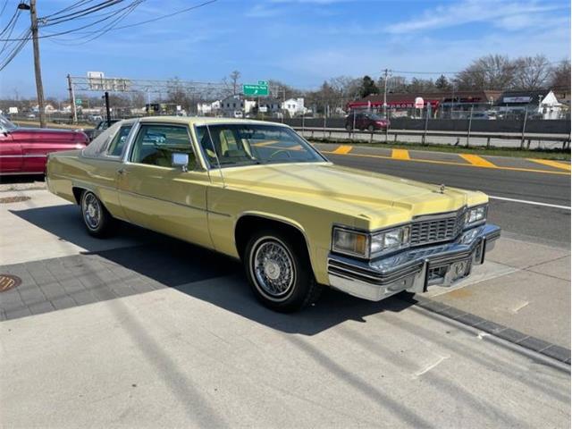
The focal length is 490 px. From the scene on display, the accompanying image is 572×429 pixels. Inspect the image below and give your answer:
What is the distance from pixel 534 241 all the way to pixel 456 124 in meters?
35.4

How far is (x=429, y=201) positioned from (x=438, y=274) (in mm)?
561

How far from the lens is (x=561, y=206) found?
9.03 metres

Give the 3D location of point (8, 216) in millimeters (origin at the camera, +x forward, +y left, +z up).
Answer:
(7691, 4381, -35)

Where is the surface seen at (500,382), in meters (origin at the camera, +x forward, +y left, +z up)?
(3.09, -1.36, -1.07)

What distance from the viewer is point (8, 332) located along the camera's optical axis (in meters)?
3.67

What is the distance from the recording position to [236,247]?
4.27m

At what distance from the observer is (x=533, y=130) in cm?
3238

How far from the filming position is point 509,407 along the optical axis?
9.30 feet

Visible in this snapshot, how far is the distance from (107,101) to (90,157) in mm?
17415

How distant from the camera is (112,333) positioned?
12.0 feet

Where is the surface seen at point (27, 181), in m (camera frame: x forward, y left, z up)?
(11.21, 5.95, 0.75)

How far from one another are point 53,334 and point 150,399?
1256 mm

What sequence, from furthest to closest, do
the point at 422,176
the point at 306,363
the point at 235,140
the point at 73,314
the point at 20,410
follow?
the point at 422,176
the point at 235,140
the point at 73,314
the point at 306,363
the point at 20,410

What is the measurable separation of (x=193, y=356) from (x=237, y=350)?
30 cm

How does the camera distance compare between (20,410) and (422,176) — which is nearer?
(20,410)

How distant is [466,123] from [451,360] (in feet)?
125

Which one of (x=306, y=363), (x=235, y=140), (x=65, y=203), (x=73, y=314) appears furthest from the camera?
(x=65, y=203)

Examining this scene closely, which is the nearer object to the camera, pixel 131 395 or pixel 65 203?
pixel 131 395

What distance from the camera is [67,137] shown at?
11.3 m

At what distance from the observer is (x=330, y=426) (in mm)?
2623

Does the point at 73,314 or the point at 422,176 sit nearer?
the point at 73,314

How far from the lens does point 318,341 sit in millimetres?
3586
